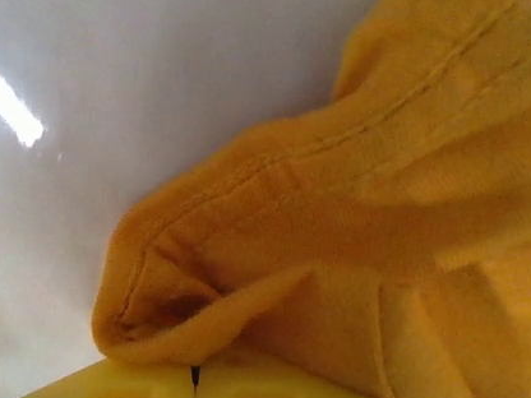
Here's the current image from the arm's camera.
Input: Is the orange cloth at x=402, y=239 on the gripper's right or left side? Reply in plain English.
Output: Pretty sure it's right.
